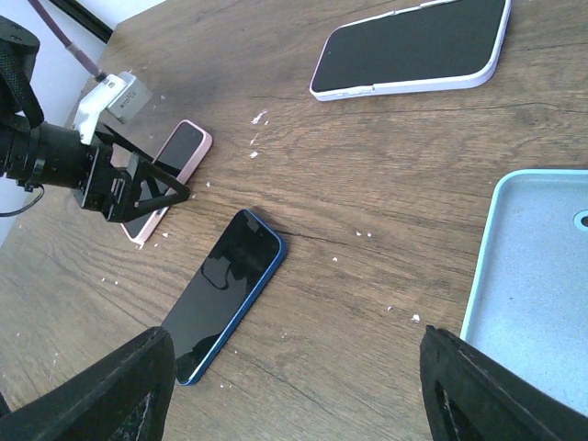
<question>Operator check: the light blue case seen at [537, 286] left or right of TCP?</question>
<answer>right</answer>
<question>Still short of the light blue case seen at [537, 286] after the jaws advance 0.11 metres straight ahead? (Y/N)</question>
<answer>N</answer>
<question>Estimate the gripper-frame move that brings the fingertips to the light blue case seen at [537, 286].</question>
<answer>right 0.122 metres, down 0.035 metres and forward 0.079 metres</answer>
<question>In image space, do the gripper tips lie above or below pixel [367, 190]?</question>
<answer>below</answer>
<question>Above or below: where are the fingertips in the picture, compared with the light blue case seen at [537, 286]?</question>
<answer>below</answer>
